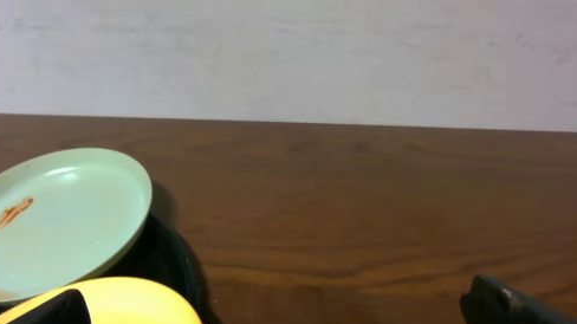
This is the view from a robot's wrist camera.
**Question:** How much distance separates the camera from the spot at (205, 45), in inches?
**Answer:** 22.1

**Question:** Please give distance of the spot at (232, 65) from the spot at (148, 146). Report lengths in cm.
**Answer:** 17.3

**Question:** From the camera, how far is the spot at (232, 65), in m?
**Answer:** 0.578

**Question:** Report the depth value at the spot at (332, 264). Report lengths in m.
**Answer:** 0.344

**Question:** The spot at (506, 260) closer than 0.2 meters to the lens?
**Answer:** no

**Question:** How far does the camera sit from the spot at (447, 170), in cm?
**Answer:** 50.0

